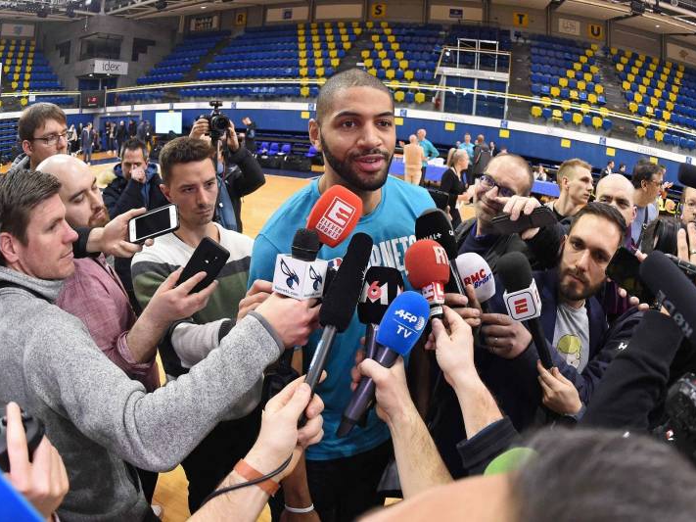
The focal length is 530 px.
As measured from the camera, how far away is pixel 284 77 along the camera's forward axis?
16.5 meters

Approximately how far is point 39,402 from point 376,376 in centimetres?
75

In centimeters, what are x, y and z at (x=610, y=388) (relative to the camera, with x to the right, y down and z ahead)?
(55, 27, 112)

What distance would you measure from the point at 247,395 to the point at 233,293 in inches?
17.0

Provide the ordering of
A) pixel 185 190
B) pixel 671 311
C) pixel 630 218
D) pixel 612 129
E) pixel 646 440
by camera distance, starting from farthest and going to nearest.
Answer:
pixel 612 129
pixel 630 218
pixel 185 190
pixel 671 311
pixel 646 440

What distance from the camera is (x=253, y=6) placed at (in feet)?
66.3

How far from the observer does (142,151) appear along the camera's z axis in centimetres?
360

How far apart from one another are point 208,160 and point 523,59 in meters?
15.5

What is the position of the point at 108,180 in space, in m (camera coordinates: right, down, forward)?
(-1.82, -0.61, 3.98)

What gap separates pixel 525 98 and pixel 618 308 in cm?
1177

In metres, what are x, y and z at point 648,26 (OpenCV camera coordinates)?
(9.24, -7.20, 16.41)

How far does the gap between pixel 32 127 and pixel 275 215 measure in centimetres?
227

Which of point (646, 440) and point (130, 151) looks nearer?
point (646, 440)

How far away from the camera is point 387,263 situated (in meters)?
1.55

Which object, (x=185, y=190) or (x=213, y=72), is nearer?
(x=185, y=190)

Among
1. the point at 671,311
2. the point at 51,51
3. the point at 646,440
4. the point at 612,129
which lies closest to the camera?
the point at 646,440

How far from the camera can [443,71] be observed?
14.0 m

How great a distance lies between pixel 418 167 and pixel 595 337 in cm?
455

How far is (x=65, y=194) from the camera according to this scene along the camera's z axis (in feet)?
6.83

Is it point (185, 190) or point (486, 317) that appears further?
point (185, 190)

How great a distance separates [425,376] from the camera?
1407mm

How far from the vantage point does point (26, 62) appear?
71.6ft

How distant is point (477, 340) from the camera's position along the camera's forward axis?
4.83 ft
